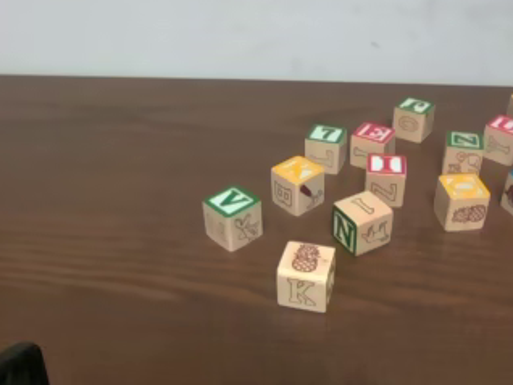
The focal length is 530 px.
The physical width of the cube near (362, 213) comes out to 1.7 inches.
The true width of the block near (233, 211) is 1.7 inches.
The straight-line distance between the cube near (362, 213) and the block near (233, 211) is 3.4 inches.
